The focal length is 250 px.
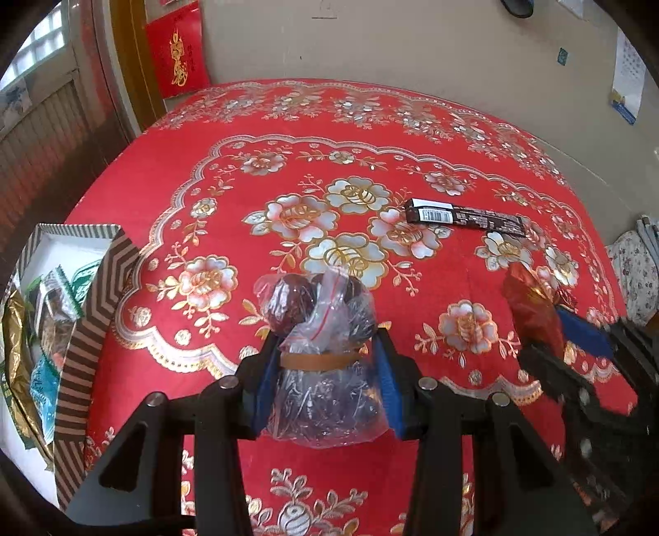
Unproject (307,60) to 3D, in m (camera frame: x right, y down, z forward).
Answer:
(-0.041, -0.465, 0.413)

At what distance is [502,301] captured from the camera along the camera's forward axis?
17.3 cm

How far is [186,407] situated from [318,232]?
160 mm

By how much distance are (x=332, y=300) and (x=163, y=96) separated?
30.18 inches

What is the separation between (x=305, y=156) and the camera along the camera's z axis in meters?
0.260

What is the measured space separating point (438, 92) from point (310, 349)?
23.99 inches

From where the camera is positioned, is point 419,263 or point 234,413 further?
point 419,263

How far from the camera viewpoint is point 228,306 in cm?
16.4

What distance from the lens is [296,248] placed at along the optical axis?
0.191 metres

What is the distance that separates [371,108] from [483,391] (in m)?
0.414

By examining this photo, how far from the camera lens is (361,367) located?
0.096m

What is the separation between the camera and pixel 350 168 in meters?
0.249

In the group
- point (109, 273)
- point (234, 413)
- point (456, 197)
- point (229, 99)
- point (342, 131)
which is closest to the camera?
point (234, 413)

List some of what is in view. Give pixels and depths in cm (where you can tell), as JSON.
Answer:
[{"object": "round table", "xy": [173, 173], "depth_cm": 24.6}, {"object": "red hanging", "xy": [177, 52]}, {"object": "long dark wrapped bar", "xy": [466, 217], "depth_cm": 20.8}, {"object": "striped box", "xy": [103, 297]}, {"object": "red packet", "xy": [531, 309], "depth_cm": 10.2}, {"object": "tan rubber band", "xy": [317, 361]}]

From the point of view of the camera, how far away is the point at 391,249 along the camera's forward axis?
195mm

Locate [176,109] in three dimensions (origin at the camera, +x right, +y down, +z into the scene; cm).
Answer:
(-31.2, -33.7, 37.6)

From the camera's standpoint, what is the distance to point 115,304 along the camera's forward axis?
0.507 feet

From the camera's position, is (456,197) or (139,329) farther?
(456,197)
